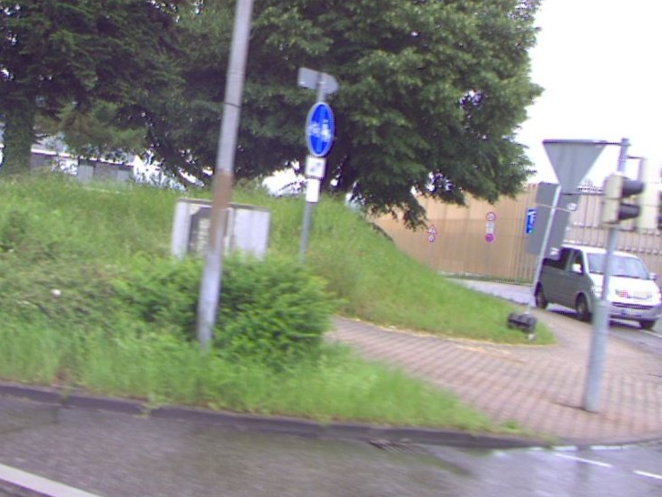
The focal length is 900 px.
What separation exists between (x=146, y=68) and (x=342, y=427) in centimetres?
1958

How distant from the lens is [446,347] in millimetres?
14395

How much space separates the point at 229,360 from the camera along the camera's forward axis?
8681 mm

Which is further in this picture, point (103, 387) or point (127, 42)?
point (127, 42)

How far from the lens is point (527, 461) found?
8.52 m

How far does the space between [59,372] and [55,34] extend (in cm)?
1613

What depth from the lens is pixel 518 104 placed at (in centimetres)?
2806

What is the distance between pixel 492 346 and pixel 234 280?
755cm

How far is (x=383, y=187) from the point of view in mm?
30312

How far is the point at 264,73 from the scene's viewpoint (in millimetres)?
30285

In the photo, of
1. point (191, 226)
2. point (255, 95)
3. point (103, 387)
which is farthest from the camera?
point (255, 95)

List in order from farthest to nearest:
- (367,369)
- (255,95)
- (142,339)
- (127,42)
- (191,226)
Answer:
(255,95)
(127,42)
(191,226)
(367,369)
(142,339)

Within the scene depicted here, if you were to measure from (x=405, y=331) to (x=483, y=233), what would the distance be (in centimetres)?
5136

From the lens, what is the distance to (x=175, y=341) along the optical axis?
8528 millimetres

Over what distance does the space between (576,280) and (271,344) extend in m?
19.5

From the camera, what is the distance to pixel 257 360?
8830 mm

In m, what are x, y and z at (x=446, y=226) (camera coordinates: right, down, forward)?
(8.60, -1.67, 73.89)

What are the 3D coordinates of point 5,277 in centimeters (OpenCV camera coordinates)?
(-342, 30, 904)

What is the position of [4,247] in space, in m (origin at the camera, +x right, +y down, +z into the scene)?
(-3.81, -0.01, 10.02)

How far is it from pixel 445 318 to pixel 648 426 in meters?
5.53

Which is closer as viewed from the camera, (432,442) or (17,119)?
(432,442)

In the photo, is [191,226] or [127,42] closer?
[191,226]

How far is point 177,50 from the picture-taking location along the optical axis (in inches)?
1056
